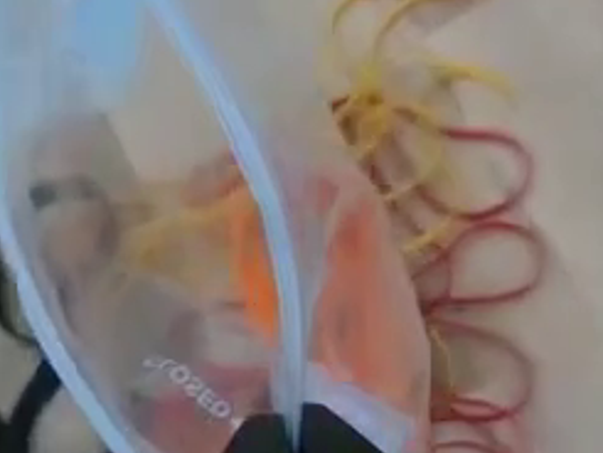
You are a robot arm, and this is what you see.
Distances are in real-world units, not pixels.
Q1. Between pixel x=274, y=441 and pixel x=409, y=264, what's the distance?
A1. 21.5 cm.

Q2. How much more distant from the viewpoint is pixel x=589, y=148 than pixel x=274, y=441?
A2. 20.9 cm.

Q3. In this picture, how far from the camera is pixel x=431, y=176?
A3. 31.0 cm.

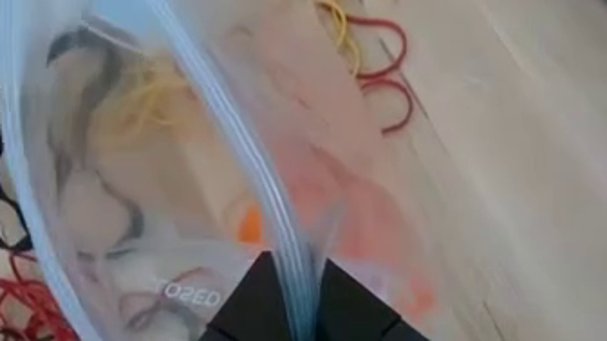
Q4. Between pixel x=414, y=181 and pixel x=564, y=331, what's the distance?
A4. 9.4 cm.

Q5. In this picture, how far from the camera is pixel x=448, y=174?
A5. 30.2 cm.

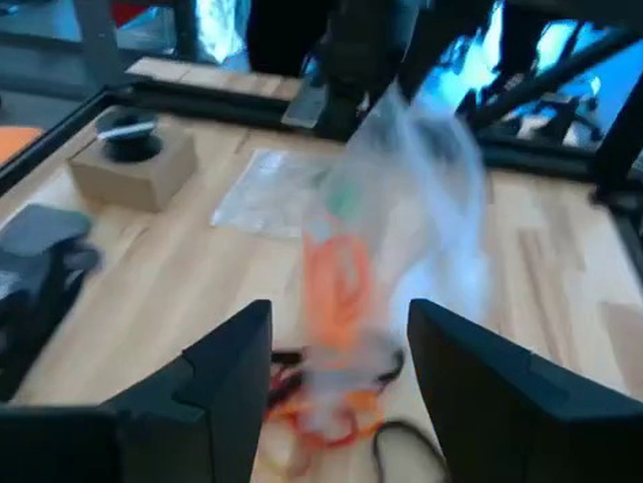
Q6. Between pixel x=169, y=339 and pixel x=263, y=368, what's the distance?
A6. 32.4 cm.

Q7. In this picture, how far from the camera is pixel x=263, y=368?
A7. 9.0 cm.

